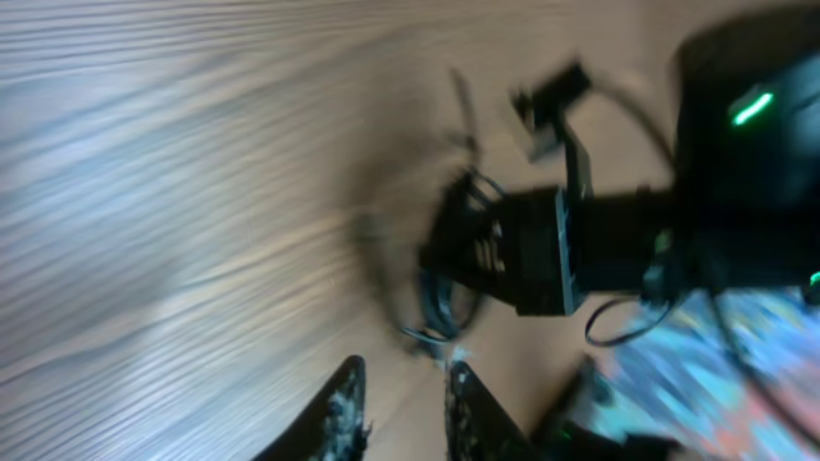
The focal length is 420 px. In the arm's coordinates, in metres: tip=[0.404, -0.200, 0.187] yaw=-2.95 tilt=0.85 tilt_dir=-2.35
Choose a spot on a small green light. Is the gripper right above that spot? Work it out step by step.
Small green light: pixel (766, 96)
Where the gripper would land: (175, 283)
Gap right in the picture: about 0.119 m
Gap up in the picture: about 0.080 m
Picture right, in the arm's axes = (cos(yaw), sin(yaw)) = (cos(-2.95), sin(-2.95)) = (-0.982, -0.190)
Picture up, in the arm's axes = (-sin(yaw), cos(yaw)) = (0.190, -0.982)
Move = gap right * picture right + gap up * picture up = 0.119 * (-0.982, -0.190) + 0.080 * (0.190, -0.982) = (-0.102, -0.101) m
New position = tip + move = (0.404, -0.200) + (-0.102, -0.101) = (0.302, -0.301) m
Distance to move = sqrt((-0.102)^2 + (-0.101)^2) = 0.144 m
Lined up (within 0.02 m)? 0.144 >= 0.02, so no
